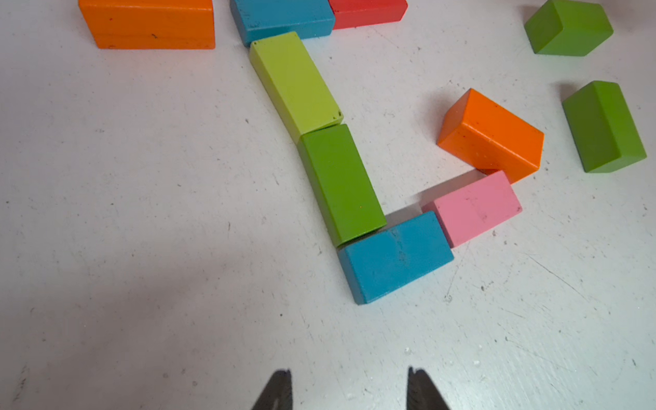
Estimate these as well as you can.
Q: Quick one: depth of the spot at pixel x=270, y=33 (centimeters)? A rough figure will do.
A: about 21 cm
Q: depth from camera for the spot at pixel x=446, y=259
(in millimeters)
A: about 192 mm
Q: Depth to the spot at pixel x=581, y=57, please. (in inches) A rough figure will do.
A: about 12 in
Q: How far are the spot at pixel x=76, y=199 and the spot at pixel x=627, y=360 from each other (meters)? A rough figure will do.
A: about 0.33 m
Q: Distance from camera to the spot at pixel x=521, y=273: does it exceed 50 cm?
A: no
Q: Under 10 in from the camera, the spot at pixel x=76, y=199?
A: yes
